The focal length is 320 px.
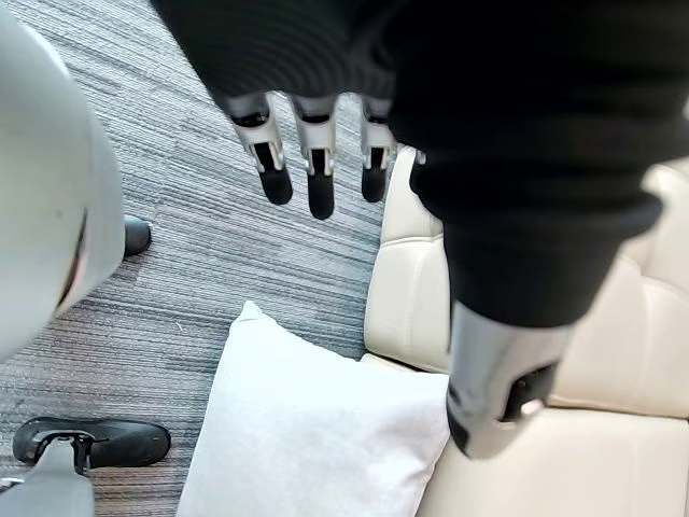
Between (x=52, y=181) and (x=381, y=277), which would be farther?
(x=381, y=277)

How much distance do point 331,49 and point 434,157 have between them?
2.8 centimetres

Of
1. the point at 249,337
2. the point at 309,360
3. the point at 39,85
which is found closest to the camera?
the point at 39,85

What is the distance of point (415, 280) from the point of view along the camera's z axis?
49.4cm

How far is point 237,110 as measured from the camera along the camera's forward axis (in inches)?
4.49

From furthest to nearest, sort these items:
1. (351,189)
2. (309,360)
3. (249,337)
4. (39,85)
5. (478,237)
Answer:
(351,189)
(249,337)
(309,360)
(39,85)
(478,237)

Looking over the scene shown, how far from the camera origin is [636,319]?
447 millimetres

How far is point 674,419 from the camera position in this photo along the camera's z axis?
0.522 m

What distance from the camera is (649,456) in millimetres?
455

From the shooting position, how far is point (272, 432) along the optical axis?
1.233 ft

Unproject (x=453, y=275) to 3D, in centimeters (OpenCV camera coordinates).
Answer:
(2.2, 0.2, 7.2)

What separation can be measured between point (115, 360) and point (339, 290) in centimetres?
38.3

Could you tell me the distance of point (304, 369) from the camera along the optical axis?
14.62 inches

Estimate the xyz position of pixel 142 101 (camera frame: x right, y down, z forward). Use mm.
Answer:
(-336, -261, 515)

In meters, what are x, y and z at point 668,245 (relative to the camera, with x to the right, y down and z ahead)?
(0.496, -0.034, 0.514)

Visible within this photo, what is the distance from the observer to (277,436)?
1.222ft

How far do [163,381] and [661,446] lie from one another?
2.505 ft

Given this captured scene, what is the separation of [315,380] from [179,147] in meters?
0.444

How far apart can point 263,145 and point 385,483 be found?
330 mm

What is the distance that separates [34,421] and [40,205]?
466 millimetres

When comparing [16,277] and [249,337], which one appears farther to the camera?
[249,337]

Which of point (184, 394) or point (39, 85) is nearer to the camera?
point (39, 85)

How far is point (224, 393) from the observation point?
443 mm
